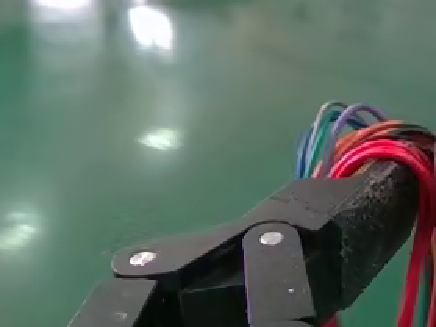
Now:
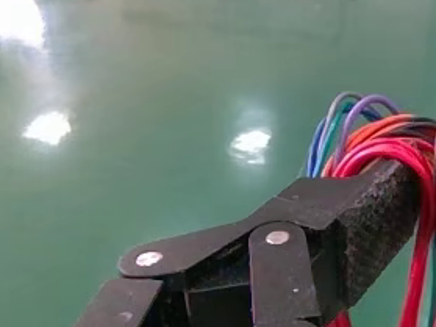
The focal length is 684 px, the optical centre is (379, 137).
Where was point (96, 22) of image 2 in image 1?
[225, 48]
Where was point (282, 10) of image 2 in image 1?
[399, 62]
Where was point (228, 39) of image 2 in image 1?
[345, 83]
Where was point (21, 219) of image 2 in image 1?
[132, 220]
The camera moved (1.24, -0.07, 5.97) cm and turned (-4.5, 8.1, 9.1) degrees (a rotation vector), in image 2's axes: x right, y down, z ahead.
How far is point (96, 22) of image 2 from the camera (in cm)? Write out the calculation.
Match in image 1: (225, 48)
Lens distortion: small
Corrected for the turn = (225, 48) rotated by (4.5, -8.1, -9.1) degrees = (100, 23)
Shift in x = 100 - 96 = 4 px, too small to triangulate
Estimated depth ≈ 319.8 cm
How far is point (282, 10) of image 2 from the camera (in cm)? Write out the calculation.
Match in image 1: (399, 62)
Lens distortion: small
Corrected for the turn = (399, 62) rotated by (4.5, -8.1, -9.1) degrees = (285, 12)
Shift in x = 285 - 282 = 3 px, too small to triangulate
Estimated depth ≈ 348.9 cm
